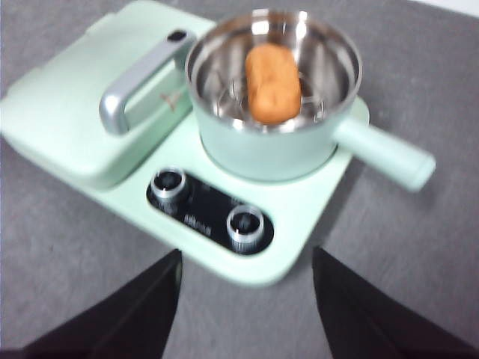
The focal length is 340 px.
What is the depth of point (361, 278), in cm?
9.4
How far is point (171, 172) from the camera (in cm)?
32.3
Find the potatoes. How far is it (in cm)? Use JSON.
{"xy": [273, 81], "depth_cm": 29.7}
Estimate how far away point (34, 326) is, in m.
0.326
